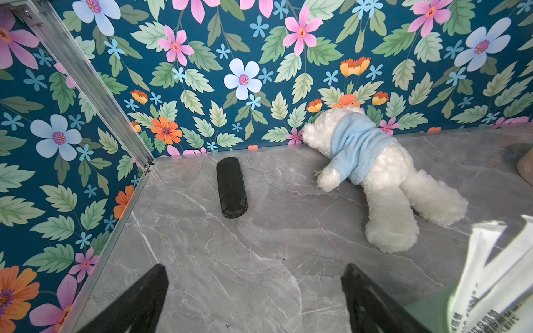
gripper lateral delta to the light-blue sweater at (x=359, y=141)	right 0.20 m
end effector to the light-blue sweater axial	0.28 m
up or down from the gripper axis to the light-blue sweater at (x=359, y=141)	down
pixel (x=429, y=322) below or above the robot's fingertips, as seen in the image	below
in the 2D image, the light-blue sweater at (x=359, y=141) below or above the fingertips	above
